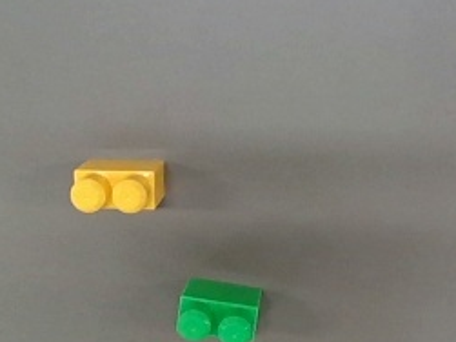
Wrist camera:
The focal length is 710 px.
### Which is safer from a crop that removes the top part of the photo, the yellow block seen at (109,184) or the small green brick seen at (218,308)?
the small green brick

### Hauling the yellow block seen at (109,184) over to the small green brick seen at (218,308), which side of the yellow block seen at (109,184) is the leading side, left or right?
right

### Which half, bottom or top, does the yellow block seen at (109,184) occupy after the frame is given a three-quarter turn clockwise?
bottom

### Which is safer from a crop that removes the top part of the photo, the yellow block seen at (109,184) or the small green brick seen at (218,308)?
the small green brick

